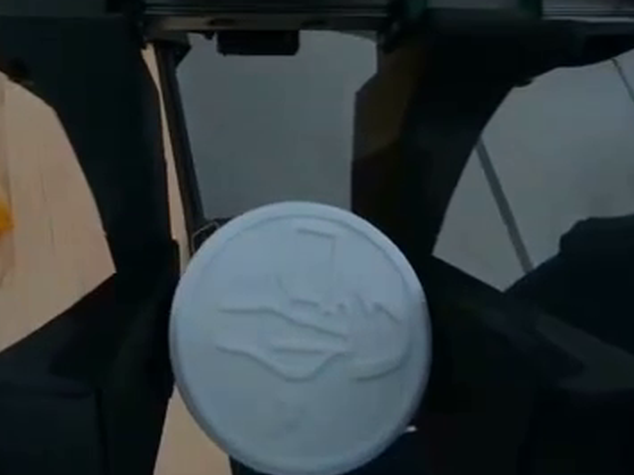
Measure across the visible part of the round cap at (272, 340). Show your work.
Physical span ≈ 3.8 cm
Edge pixels: (170, 340), (429, 340)
Span in pixels = 429 − 170 = 259 px
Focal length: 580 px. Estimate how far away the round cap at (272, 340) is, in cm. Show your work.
Distance = focal length × physical span / span in pixels = 580 × 3.8 / 259 = 8.5 cm
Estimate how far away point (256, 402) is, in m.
0.086
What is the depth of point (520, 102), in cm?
283.0
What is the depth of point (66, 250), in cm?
46.4
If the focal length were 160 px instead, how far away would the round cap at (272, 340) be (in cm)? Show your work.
Distance = focal length × physical span / span in pixels = 160 × 3.8 / 259 = 2.3 cm
